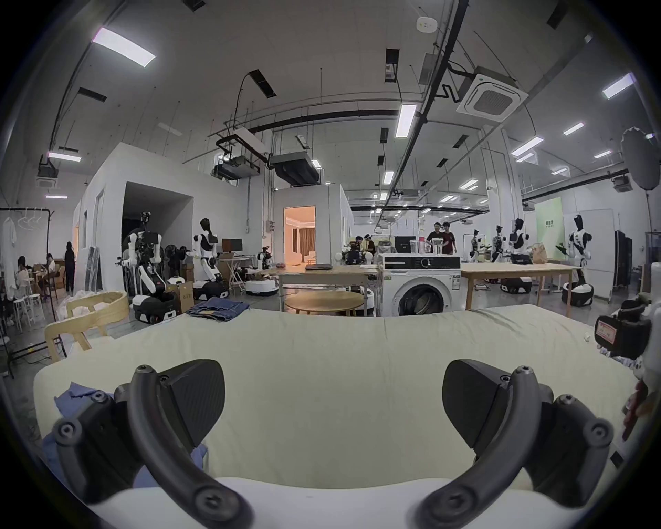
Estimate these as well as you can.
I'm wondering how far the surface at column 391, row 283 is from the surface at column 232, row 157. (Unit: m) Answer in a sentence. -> The real-world distance between the surface at column 232, row 157 and the surface at column 391, row 283 is approximately 5.715 meters.
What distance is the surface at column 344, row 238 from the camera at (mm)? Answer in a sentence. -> The range from the camera to the surface at column 344, row 238 is 6742 millimeters.
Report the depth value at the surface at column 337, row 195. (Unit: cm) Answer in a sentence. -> The distance between the lens and the surface at column 337, row 195 is 619.0 centimeters.
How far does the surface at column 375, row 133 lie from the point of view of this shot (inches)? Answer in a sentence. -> The surface at column 375, row 133 appears at a camera distance of 237.6 inches.
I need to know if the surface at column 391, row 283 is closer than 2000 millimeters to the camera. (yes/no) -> yes
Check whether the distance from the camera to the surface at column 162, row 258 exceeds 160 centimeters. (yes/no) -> yes
